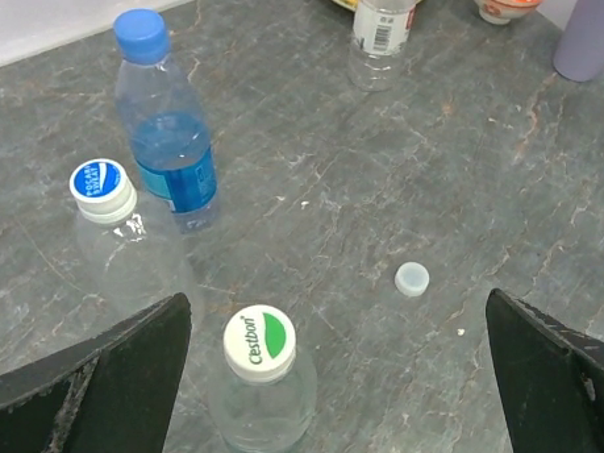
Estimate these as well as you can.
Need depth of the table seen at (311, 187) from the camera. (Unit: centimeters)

The depth is 55.4 cm.

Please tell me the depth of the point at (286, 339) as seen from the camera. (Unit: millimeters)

The depth is 227 mm.

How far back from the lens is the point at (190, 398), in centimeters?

Its depth is about 43.3 cm.

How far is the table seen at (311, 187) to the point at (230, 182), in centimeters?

Close to 8.5 cm.

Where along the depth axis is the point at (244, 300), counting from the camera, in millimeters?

Roughly 482 mm from the viewpoint.

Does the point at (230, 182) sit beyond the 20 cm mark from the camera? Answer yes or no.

Yes

